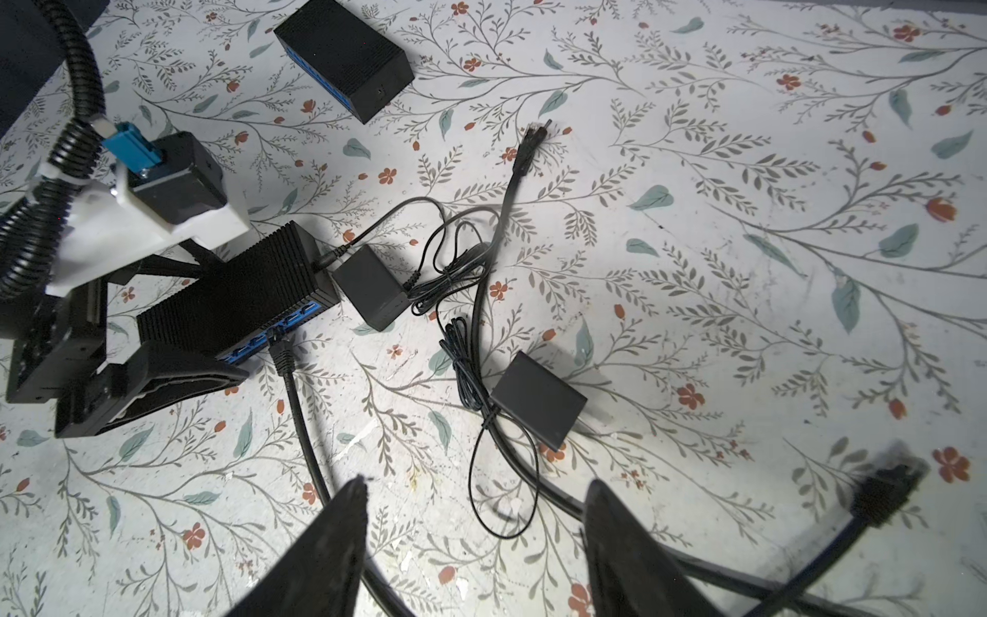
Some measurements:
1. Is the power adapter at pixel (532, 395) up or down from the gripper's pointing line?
down
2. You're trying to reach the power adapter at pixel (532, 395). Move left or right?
right
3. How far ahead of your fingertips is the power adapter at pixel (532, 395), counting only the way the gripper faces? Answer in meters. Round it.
0.10 meters
